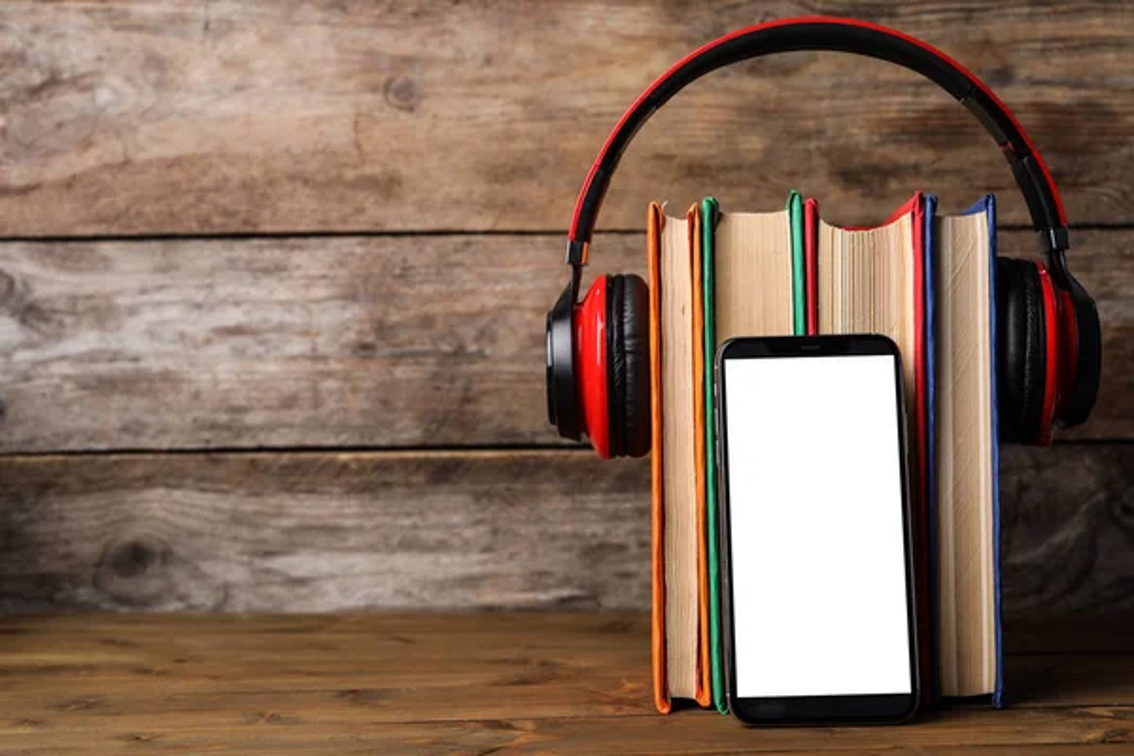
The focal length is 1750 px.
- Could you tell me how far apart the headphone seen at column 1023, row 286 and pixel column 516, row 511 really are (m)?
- 0.318 meters
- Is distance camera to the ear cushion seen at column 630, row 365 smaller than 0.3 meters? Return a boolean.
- false
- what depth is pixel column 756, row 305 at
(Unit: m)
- 0.719 meters
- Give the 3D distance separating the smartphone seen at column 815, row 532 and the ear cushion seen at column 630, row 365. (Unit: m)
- 0.101 meters
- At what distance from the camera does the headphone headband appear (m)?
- 0.737 meters
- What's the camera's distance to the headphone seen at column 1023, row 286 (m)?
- 0.713 meters
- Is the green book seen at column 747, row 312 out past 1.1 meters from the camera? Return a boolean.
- false
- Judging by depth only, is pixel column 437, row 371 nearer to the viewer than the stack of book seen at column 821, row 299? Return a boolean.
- false
